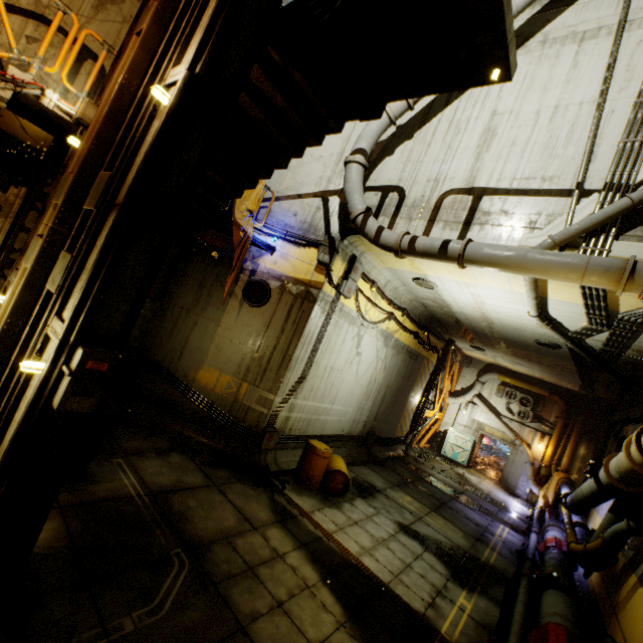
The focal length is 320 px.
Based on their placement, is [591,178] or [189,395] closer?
[591,178]

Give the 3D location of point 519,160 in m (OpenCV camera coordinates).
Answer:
(4.33, -3.52, 7.01)

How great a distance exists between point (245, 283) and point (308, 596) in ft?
23.7

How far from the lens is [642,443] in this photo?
427 cm

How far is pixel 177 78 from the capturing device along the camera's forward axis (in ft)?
11.2

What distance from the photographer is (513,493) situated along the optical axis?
1930cm

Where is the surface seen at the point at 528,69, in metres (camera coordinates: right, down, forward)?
(4.84, -5.87, 7.50)

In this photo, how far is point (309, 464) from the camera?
9.01m

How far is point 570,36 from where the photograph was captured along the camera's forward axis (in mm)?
7168

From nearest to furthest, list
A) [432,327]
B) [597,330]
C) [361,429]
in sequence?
1. [597,330]
2. [361,429]
3. [432,327]

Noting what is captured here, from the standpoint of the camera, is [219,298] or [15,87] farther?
[219,298]

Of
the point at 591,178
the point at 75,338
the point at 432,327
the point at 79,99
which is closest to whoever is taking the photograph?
the point at 75,338

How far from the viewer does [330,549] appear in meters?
6.81

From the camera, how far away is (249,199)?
28.0 feet

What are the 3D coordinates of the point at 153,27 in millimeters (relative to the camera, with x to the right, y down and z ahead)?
(-2578, -4502, 4926)

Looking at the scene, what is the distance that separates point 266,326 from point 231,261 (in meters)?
2.17

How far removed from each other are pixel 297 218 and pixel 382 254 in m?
2.78

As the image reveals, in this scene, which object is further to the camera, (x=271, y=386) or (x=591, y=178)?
(x=271, y=386)

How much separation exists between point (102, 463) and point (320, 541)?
4809 mm

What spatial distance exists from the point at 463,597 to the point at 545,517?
1295 cm

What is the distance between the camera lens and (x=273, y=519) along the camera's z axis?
7000 mm

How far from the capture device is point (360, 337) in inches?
456

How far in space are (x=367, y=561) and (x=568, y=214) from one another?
320 inches
